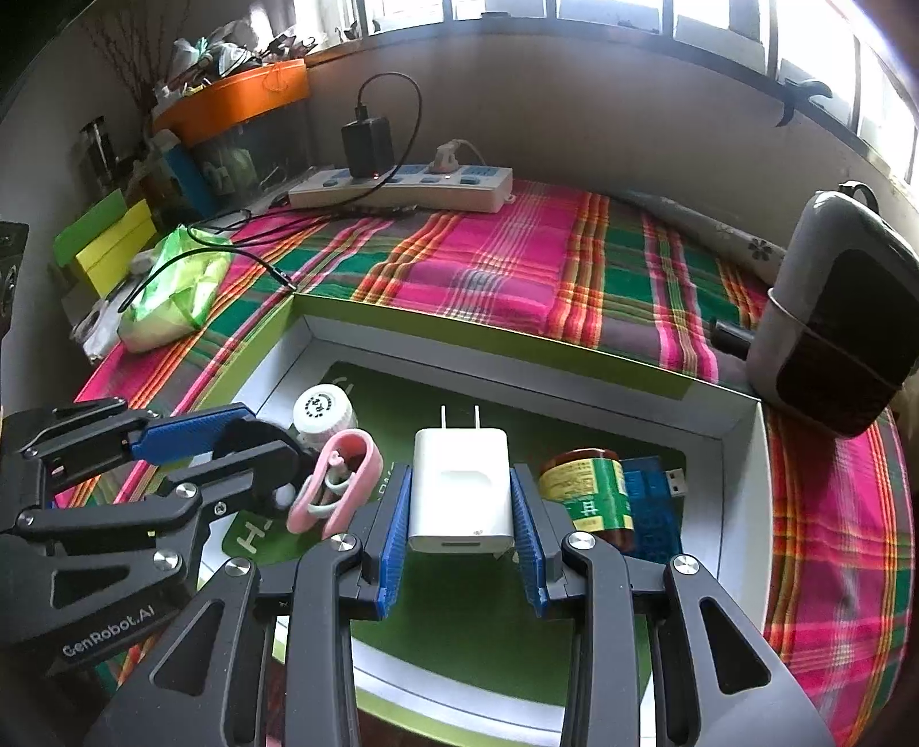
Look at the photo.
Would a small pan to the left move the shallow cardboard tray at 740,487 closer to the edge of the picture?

Yes

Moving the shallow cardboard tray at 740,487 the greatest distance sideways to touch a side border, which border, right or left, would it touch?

Left

